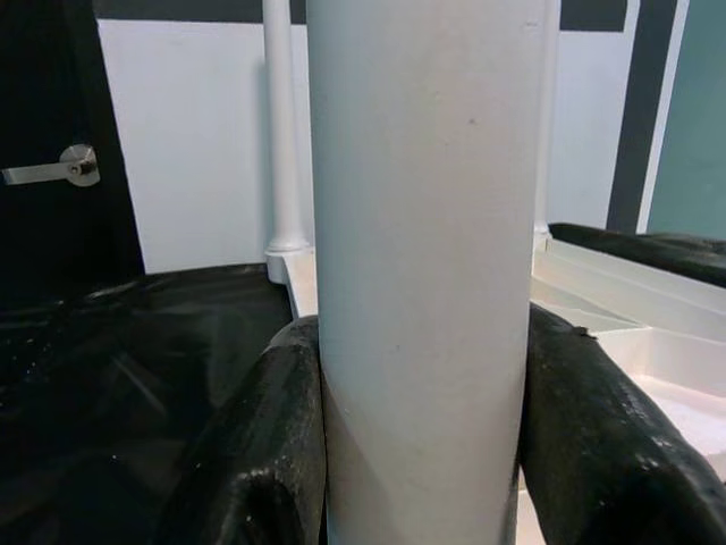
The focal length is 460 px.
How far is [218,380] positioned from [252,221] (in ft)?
1.116

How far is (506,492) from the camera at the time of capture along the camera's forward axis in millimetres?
79

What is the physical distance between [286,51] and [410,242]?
1.670ft

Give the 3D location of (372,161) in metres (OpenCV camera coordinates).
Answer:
(0.000, -0.016, 0.066)

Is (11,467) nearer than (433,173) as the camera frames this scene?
No

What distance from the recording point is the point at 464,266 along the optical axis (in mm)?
67

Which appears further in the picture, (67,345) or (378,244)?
(67,345)

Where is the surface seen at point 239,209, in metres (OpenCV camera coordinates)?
(-0.180, -0.086, 0.632)

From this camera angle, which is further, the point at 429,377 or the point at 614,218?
the point at 614,218

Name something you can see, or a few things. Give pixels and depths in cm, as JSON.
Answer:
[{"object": "metal handle", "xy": [52, 168], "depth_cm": 63.8}]

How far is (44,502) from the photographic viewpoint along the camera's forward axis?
0.227m

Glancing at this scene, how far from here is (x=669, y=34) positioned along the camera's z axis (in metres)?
0.744

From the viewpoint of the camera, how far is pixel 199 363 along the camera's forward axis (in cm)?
36.4

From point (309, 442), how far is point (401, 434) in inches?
0.57

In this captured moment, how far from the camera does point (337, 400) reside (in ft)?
0.252

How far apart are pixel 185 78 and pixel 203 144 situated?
82 millimetres

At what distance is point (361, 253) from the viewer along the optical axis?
0.069 meters

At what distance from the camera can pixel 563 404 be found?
0.214ft
